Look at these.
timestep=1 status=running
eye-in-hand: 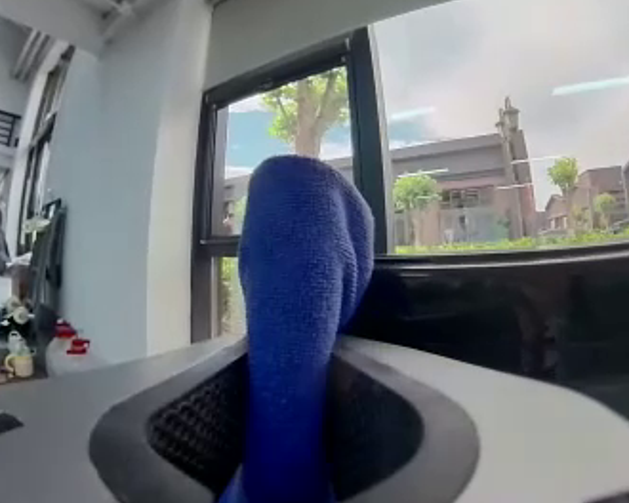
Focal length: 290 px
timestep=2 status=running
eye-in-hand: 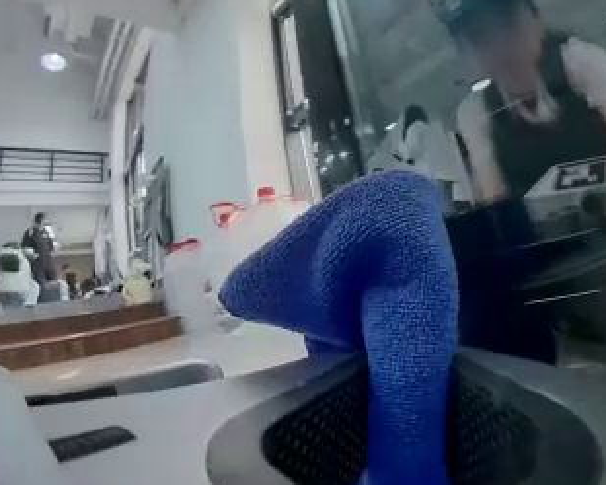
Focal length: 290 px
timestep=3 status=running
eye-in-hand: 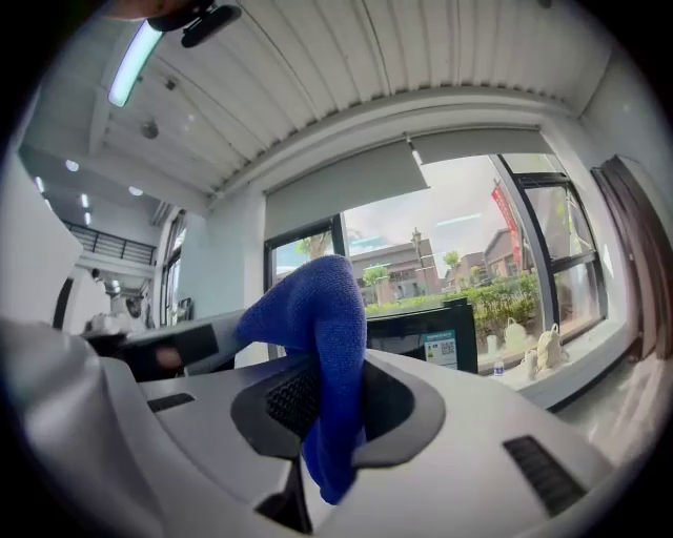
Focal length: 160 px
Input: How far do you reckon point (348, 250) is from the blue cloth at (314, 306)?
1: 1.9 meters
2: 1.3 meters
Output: 2: 1.3 meters
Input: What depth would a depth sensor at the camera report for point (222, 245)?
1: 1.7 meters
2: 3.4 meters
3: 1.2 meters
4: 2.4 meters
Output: 1: 1.7 meters
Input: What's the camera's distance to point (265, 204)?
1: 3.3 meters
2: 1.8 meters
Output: 2: 1.8 meters
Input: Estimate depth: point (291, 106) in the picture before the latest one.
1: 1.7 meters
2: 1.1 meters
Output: 1: 1.7 meters
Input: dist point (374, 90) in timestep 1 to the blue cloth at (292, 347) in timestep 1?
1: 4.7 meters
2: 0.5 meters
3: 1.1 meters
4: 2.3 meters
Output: 3: 1.1 meters
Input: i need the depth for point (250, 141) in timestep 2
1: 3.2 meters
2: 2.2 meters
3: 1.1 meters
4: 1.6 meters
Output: 4: 1.6 meters
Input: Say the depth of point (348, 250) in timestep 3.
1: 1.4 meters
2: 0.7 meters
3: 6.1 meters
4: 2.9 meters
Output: 1: 1.4 meters
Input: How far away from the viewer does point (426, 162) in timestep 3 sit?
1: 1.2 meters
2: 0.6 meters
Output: 1: 1.2 meters
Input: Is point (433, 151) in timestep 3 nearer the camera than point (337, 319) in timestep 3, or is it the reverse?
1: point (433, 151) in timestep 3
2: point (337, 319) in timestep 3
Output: 2: point (337, 319) in timestep 3
